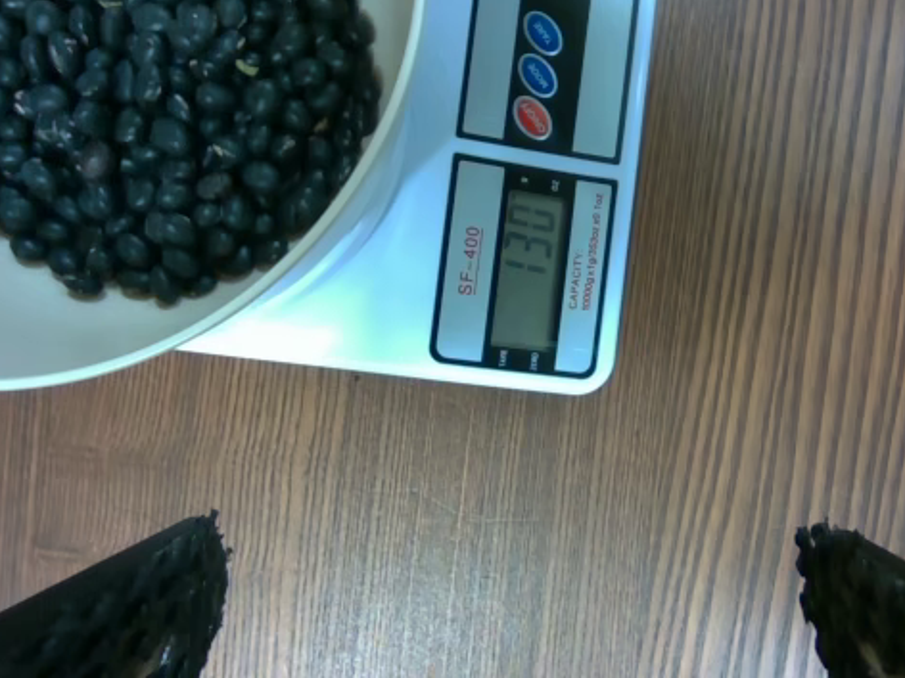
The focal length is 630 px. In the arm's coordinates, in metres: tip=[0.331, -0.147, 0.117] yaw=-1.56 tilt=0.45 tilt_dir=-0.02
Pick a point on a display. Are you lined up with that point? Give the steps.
Display: pixel (524, 307)
Where the gripper would land: (523, 429)
Error right in the picture ~ -0.001 m
Error up in the picture ~ 0.043 m
Picture right, in the arm's axes = (cos(yaw), sin(yaw)) = (cos(-1.56), sin(-1.56)) = (0.011, -1.000)
Picture up, in the arm's axes = (-sin(yaw), cos(yaw)) = (1.000, 0.011)
Move = error right * picture right + error up * picture up = -0.001 * (0.011, -1.000) + 0.043 * (1.000, 0.011) = (0.043, 0.001) m
Target = tip + move = (0.331, -0.147) + (0.043, 0.001) = (0.374, -0.146) m
Distance to move = sqrt(0.043**2 + 0.001**2) = 0.043 m
Lined up (within 0.02 m)? 0.043 >= 0.02, so no
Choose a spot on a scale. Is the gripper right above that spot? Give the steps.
Scale: pixel (464, 292)
Where the gripper would land: (523, 429)
Error right in the picture ~ -0.019 m
Error up in the picture ~ 0.047 m
Picture right, in the arm's axes = (cos(yaw), sin(yaw)) = (cos(-1.56), sin(-1.56)) = (0.011, -1.000)
Picture up, in the arm's axes = (-sin(yaw), cos(yaw)) = (1.000, 0.011)
Move = error right * picture right + error up * picture up = -0.019 * (0.011, -1.000) + 0.047 * (1.000, 0.011) = (0.047, 0.020) m
Target = tip + move = (0.331, -0.147) + (0.047, 0.020) = (0.378, -0.127) m
Distance to move = sqrt(0.047**2 + 0.020**2) = 0.051 m
Lined up (within 0.02 m)? 0.051 >= 0.02, so no
